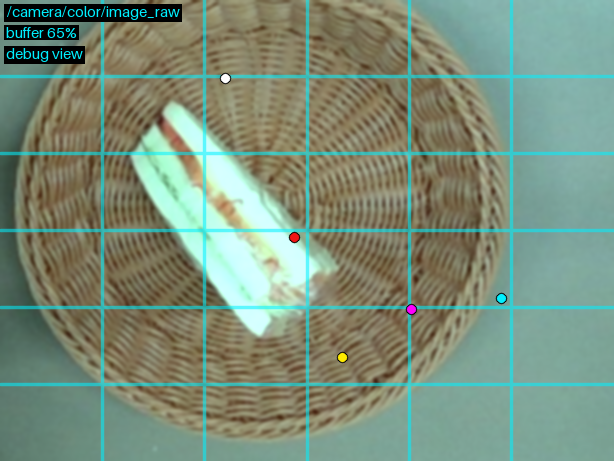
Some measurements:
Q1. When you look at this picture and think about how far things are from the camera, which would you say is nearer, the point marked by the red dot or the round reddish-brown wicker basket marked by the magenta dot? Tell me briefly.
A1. The nearer one is the point marked by the red dot.

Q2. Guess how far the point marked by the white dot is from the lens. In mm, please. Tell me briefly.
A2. 504 mm from the camera.

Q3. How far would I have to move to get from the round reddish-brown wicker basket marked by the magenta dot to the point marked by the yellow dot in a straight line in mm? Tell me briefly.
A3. Roughly 56 mm.

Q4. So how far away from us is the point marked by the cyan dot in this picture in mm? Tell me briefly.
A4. 574 mm or so.

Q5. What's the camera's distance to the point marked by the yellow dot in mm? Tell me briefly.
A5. 548 mm or so.

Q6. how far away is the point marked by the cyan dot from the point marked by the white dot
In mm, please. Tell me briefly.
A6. approx 242 mm

